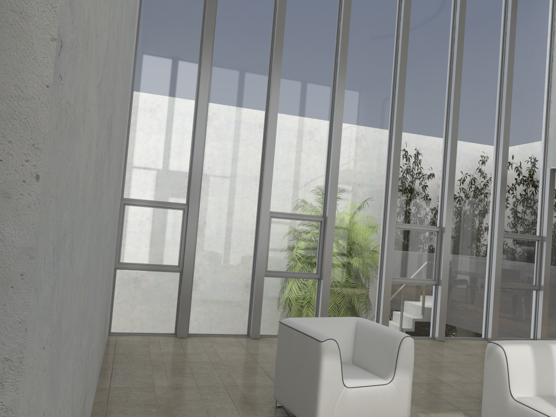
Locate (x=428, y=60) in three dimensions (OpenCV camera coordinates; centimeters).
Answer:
(219, -216, 702)

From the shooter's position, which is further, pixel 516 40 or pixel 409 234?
pixel 516 40

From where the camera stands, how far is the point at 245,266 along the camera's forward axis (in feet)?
20.3

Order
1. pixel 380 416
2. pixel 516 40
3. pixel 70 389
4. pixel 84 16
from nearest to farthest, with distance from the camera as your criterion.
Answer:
pixel 84 16 → pixel 70 389 → pixel 380 416 → pixel 516 40

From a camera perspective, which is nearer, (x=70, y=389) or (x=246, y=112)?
(x=70, y=389)

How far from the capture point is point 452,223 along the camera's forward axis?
274 inches

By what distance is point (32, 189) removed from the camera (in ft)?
2.85

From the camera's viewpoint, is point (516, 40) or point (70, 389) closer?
point (70, 389)

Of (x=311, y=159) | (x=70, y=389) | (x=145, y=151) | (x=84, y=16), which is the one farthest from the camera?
(x=311, y=159)

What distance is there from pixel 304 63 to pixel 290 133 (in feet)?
3.22

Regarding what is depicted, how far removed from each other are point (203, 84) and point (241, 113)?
595 millimetres

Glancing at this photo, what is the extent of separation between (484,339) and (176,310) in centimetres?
458

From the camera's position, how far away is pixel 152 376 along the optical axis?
14.2 ft

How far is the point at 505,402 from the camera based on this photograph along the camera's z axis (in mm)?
3384

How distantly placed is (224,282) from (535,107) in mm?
5559

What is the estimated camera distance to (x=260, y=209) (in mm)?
6172

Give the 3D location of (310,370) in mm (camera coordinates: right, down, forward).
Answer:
(225, 1108, 3291)

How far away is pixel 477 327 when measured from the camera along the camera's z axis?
719cm

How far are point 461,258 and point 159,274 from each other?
434 cm

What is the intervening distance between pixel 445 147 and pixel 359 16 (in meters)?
2.25

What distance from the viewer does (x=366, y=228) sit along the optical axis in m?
6.69

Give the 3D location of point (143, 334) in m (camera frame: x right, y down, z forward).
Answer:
(-1.62, 1.52, 5.81)

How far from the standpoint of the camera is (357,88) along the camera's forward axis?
21.9 feet
